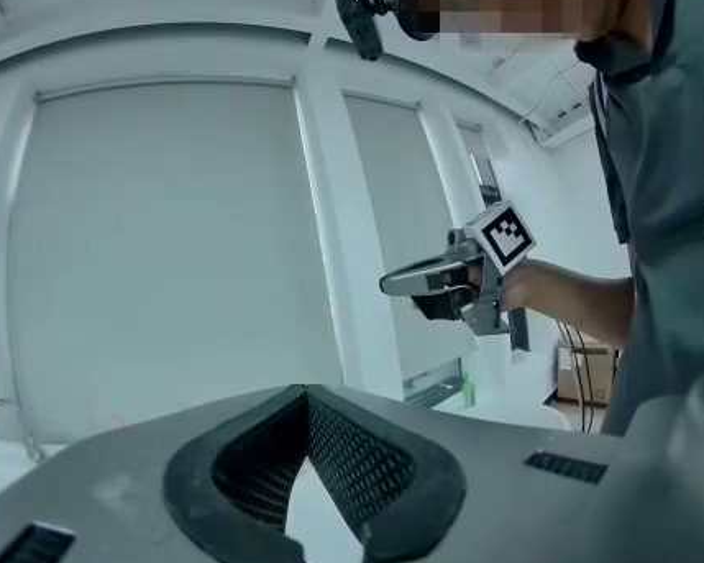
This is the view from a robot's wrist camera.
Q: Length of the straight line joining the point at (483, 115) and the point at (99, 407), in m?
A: About 3.216 m apart.
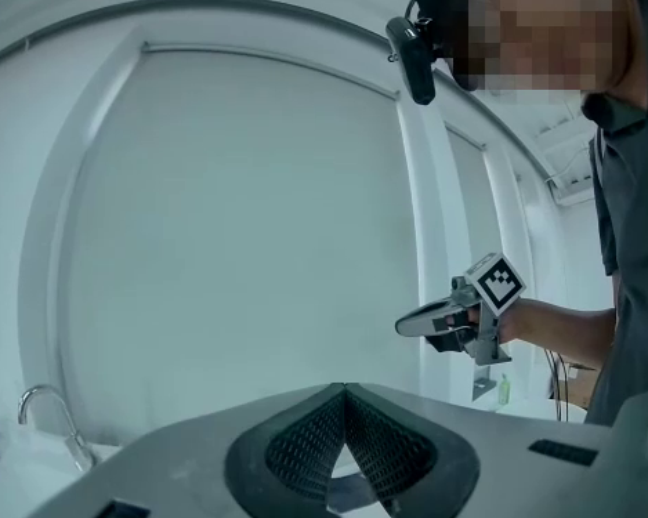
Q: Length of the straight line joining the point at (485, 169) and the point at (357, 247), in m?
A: About 1.497 m apart.
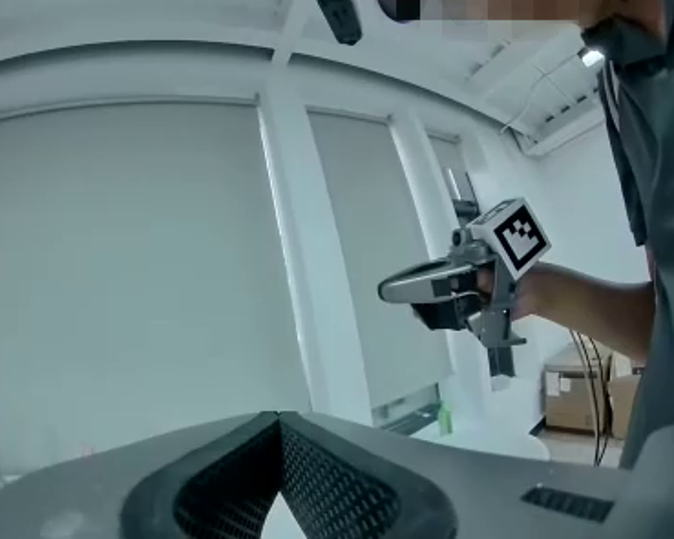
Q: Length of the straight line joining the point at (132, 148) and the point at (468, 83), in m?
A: About 2.441 m apart.
